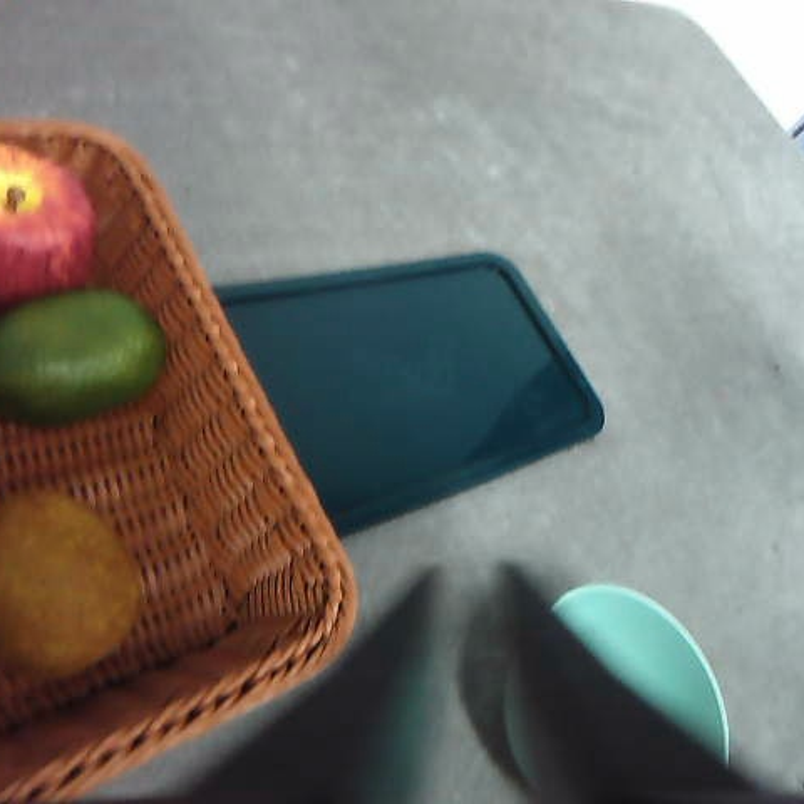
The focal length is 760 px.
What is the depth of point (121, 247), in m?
0.385
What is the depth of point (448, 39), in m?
0.721
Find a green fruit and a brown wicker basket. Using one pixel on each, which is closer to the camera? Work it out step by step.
Green fruit: pixel (71, 355), depth ≈ 32.1 cm
Brown wicker basket: pixel (190, 469), depth ≈ 35.9 cm
Comparison: 32.1 < 35.9
Closer to the camera: green fruit
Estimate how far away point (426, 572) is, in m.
0.417
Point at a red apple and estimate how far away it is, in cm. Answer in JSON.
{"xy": [12, 221], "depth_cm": 31.9}
